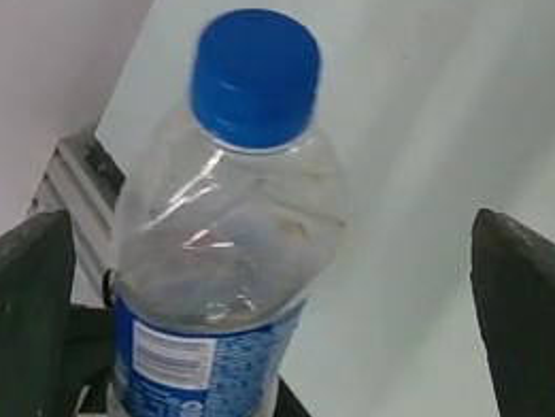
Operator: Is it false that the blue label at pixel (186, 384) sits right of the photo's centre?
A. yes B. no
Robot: A.
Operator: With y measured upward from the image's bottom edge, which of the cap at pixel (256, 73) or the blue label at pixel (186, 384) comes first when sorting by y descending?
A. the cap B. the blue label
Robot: A.
